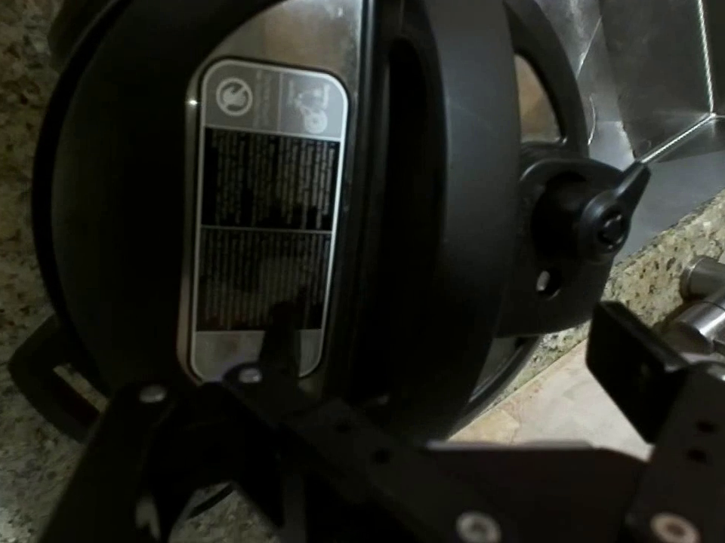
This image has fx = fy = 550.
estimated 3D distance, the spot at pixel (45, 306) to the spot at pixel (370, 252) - 30.3 centimetres
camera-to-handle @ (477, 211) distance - 16.4 centimetres
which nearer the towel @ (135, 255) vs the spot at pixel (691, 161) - not found
